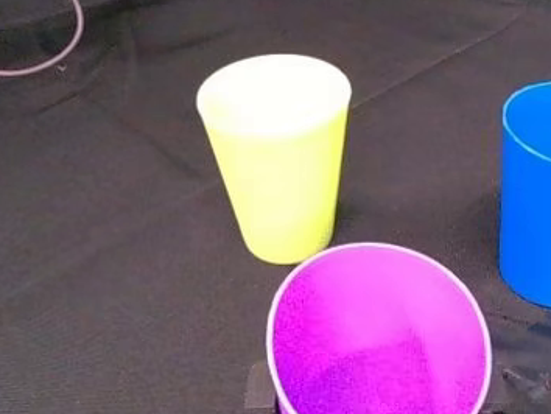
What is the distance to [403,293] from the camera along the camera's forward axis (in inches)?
6.94

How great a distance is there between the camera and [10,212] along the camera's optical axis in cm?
34.0

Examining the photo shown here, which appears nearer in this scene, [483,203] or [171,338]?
[171,338]

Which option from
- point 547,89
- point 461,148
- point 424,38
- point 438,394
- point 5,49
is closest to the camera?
point 438,394

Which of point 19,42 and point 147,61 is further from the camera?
point 19,42

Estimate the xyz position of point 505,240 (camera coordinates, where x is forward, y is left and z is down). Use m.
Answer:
(0.258, -0.099, 0.015)

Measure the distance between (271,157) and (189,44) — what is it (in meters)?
0.264

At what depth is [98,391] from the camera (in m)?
0.252

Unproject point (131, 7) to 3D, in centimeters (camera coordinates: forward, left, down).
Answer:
(53.2, 12.2, -17.1)

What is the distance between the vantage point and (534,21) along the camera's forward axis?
45.9 centimetres

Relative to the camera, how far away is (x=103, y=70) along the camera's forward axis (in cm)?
45.1

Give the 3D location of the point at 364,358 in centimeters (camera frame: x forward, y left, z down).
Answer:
(19.2, -2.8, 4.8)

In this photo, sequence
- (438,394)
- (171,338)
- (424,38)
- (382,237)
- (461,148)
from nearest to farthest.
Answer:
(438,394), (171,338), (382,237), (461,148), (424,38)

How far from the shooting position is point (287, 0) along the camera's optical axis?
52.0 centimetres

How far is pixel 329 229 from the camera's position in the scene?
29.2 cm

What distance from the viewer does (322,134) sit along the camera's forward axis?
239 mm

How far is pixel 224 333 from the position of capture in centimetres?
26.7

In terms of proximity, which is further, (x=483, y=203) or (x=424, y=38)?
(x=424, y=38)

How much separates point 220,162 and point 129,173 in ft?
0.367

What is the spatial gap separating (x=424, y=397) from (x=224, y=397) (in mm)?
88

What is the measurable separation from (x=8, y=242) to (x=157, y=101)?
0.138m

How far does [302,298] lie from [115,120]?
261 millimetres

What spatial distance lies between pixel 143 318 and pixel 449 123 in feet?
0.696
